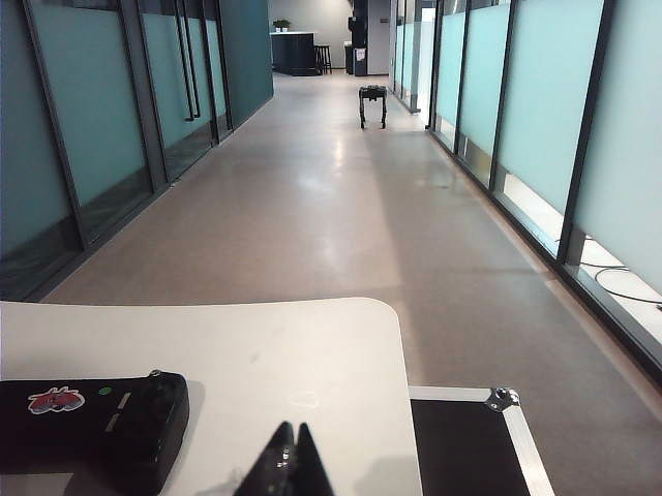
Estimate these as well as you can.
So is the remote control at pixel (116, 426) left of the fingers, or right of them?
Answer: It's left for the remote control at pixel (116, 426).
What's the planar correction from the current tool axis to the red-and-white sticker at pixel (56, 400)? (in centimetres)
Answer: It's 23.6 cm left and 24.2 cm down.
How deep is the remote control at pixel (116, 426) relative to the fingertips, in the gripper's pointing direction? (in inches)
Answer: About 7.2 in, forward only.
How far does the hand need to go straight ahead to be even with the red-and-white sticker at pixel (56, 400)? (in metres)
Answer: The red-and-white sticker at pixel (56, 400): 0.209 m.
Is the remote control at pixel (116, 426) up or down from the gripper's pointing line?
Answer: Move down.
